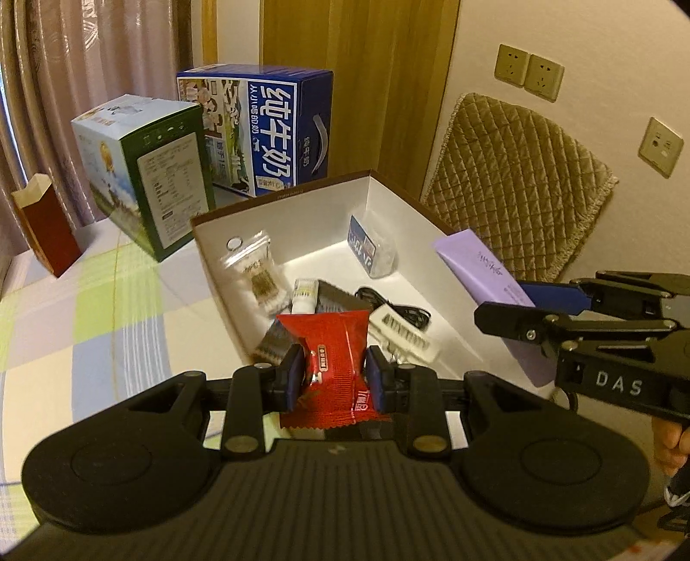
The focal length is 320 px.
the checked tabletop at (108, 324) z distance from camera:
348 millimetres
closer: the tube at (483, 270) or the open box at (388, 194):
the tube
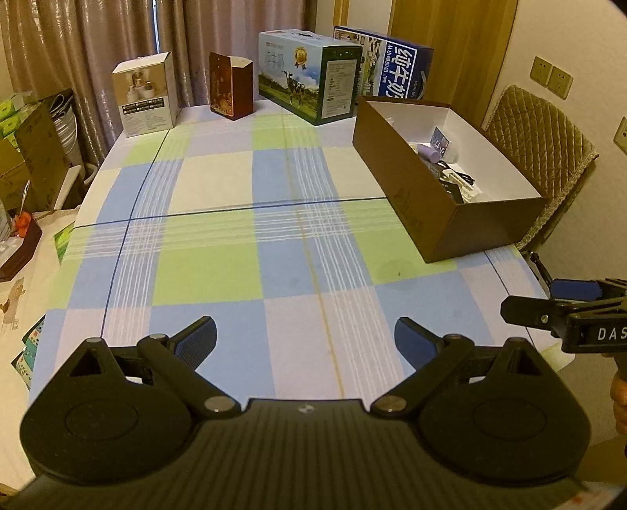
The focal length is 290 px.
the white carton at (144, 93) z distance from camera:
530 millimetres
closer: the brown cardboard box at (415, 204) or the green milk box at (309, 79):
the brown cardboard box
